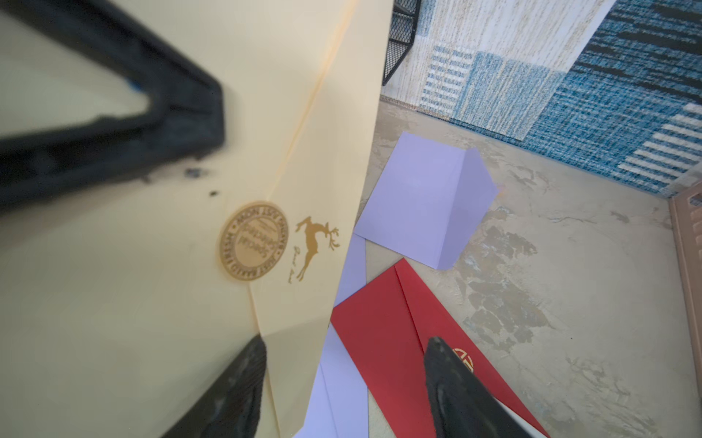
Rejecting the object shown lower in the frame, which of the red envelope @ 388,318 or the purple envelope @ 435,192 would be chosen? The purple envelope
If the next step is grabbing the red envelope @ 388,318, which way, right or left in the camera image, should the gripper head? Right
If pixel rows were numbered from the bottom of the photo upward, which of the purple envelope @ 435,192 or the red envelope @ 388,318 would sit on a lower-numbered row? The red envelope
